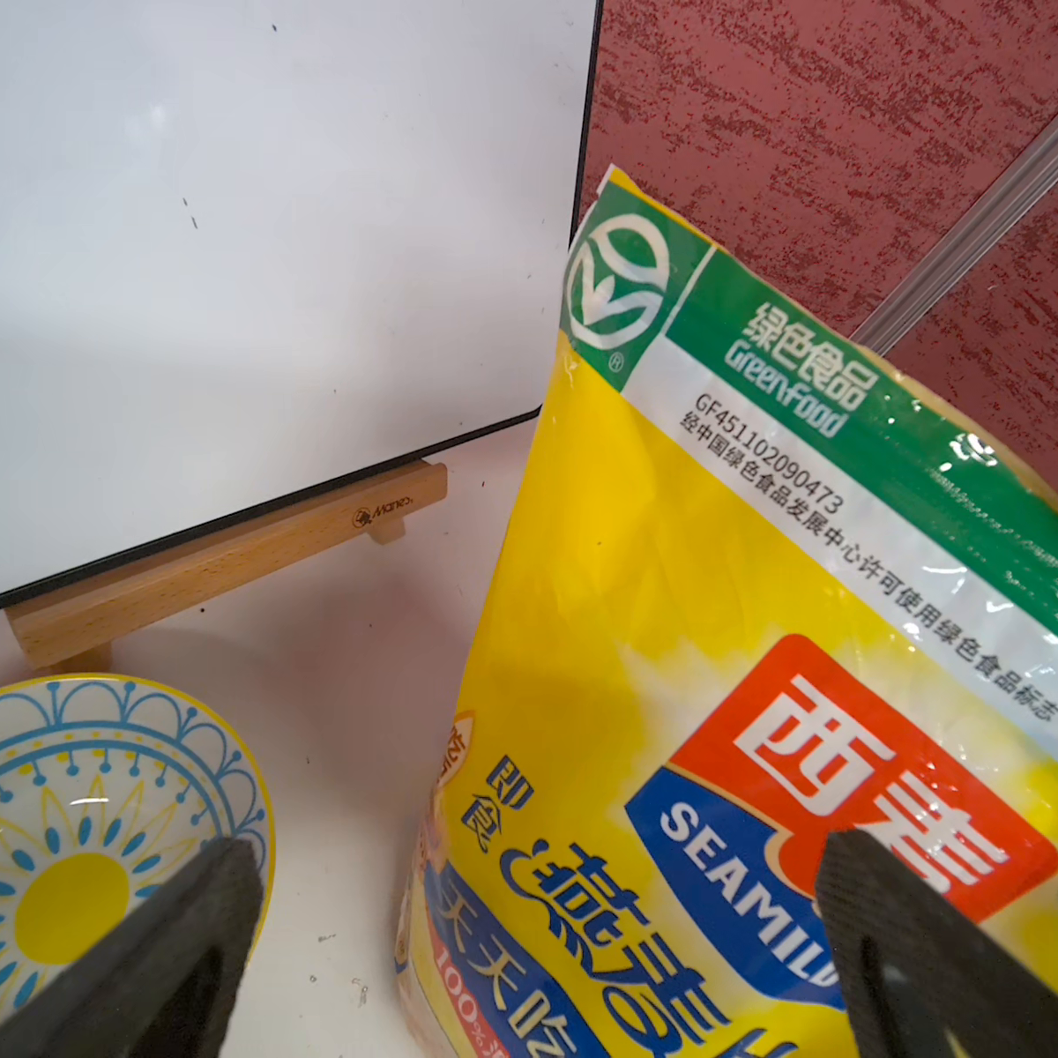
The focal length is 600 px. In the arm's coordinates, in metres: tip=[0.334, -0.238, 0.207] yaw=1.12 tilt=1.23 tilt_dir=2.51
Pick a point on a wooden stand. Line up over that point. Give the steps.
Wooden stand: pixel (66, 626)
Going straight down, the gripper lands at: (314, 990)
Gap right in the image: about -0.117 m
Gap up in the image: about 0.088 m
Image right, in the arm's axes = (cos(yaw), sin(yaw)) = (cos(1.12), sin(1.12)) = (0.436, 0.900)
Image up, in the arm's axes = (-sin(yaw), cos(yaw)) = (-0.900, 0.436)
Move = gap right * image right + gap up * image up = -0.117 * (0.436, 0.900) + 0.088 * (-0.900, 0.436) = (-0.130, -0.067) m
New position = tip + move = (0.334, -0.238) + (-0.130, -0.067) = (0.204, -0.305) m
Distance to move = sqrt((-0.130)^2 + (-0.067)^2) = 0.146 m
Lined up already (within 0.02 m)? 0.146 >= 0.02, so no
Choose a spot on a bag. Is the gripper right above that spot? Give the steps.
Bag: pixel (813, 629)
Going straight down, the gripper lands at: (314, 990)
Gap right in the image: about 0.053 m
Gap up in the image: about 0.041 m
Image right, in the arm's axes = (cos(yaw), sin(yaw)) = (cos(1.12), sin(1.12)) = (0.436, 0.900)
Image up, in the arm's axes = (-sin(yaw), cos(yaw)) = (-0.900, 0.436)
Move = gap right * image right + gap up * image up = 0.053 * (0.436, 0.900) + 0.041 * (-0.900, 0.436) = (-0.014, 0.066) m
New position = tip + move = (0.334, -0.238) + (-0.014, 0.066) = (0.320, -0.172) m
Distance to move = sqrt((-0.014)^2 + 0.066^2) = 0.067 m
Lined up (within 0.02 m)? 0.067 >= 0.02, so no
